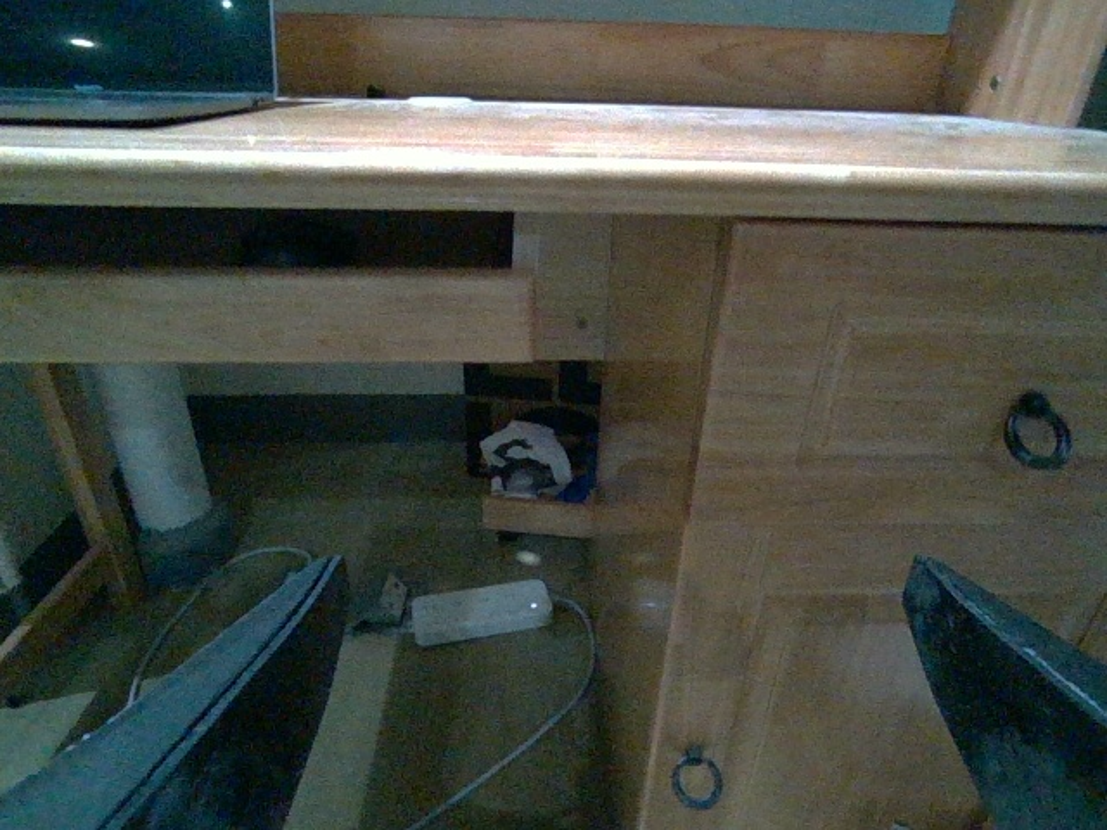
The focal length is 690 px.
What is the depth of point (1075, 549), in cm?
48.4
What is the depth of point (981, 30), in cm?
70.3
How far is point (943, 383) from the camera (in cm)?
40.4
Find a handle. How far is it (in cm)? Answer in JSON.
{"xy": [1031, 405], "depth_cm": 41.2}
